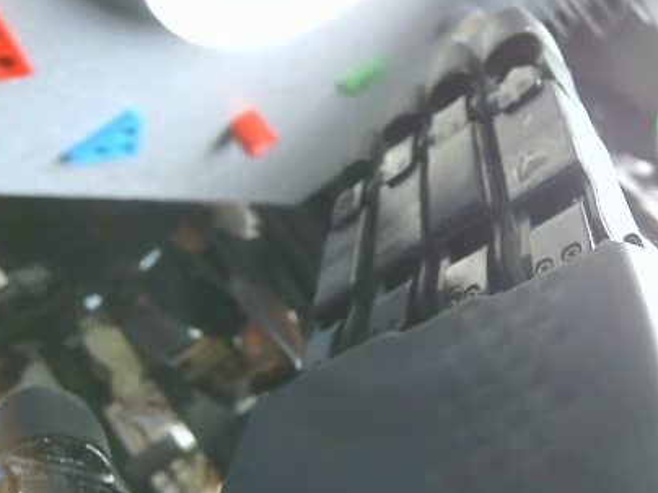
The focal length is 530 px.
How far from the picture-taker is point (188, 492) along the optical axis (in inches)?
97.44

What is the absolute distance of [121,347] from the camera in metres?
2.395

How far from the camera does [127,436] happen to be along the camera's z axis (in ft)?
8.003

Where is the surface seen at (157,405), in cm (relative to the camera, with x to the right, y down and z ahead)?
(-74.0, 69.4, 242.6)

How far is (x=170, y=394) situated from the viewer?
2.421 m

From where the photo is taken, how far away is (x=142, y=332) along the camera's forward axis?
240.3 cm

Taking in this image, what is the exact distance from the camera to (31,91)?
28.9 centimetres

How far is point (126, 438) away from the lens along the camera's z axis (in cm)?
244.0

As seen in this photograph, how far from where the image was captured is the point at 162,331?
240.5 centimetres

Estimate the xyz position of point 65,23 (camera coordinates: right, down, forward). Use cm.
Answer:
(-12.2, -10.4, 26.1)

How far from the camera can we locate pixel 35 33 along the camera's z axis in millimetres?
254
